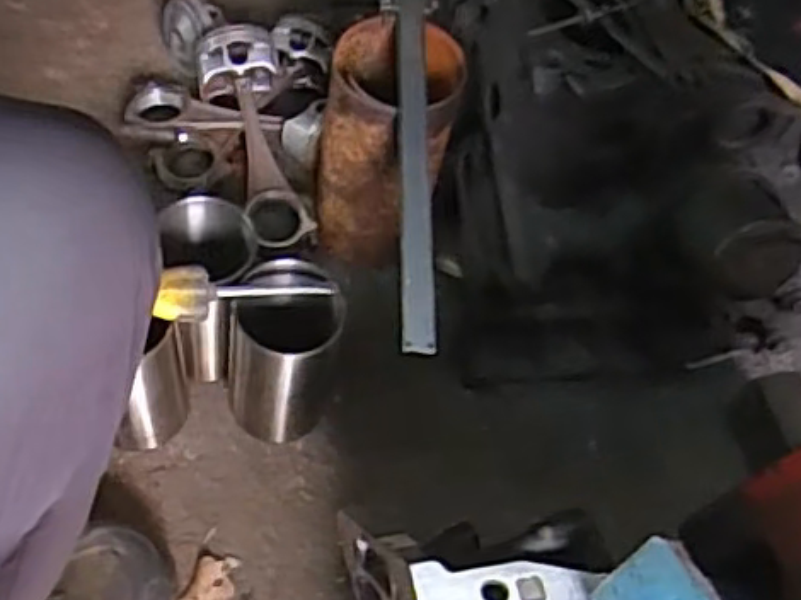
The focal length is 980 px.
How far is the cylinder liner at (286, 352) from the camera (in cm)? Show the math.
Edges: (298, 259), (265, 444)
True size ≈ 13.8 cm
Size in pixels = √((298 − 265)² + (444 − 259)²) = 188 px
Distance from the camera = focal length × true size / size in pixels = 980 × 13.8 / 188 = 71.9 cm
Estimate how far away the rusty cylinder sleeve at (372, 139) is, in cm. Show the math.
Edges: (394, 17), (347, 267)
True size ≈ 20.3 cm
Size in pixels = √((394 − 347)² + (267 − 17)²) = 254 px
Distance from the camera = focal length × true size / size in pixels = 980 × 20.3 / 254 = 78.3 cm
